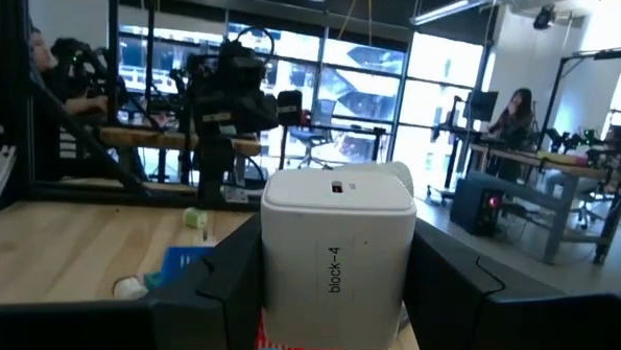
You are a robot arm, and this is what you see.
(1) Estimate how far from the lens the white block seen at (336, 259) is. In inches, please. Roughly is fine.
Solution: 3 inches
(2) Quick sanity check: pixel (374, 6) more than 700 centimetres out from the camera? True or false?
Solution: false
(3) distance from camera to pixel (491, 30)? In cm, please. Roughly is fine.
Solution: 432 centimetres
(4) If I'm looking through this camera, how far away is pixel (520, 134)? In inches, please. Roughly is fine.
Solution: 138 inches
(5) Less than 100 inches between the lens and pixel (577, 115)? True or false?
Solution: false
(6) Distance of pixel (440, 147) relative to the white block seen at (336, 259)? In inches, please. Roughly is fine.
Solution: 171 inches
